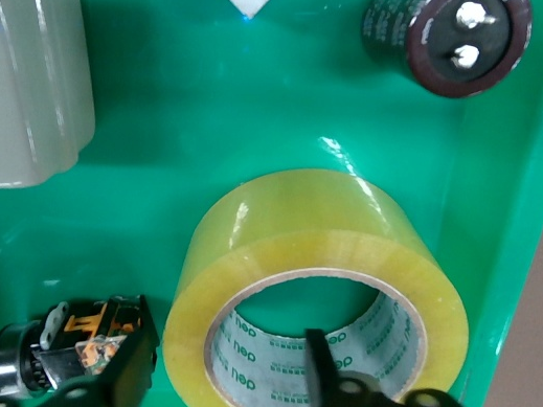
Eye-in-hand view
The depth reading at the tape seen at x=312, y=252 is 5.1 inches.
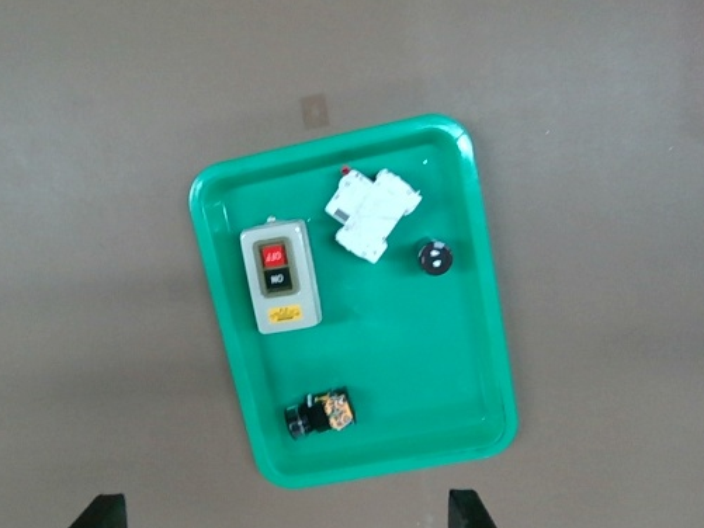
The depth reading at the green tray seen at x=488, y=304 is 20.0 inches.
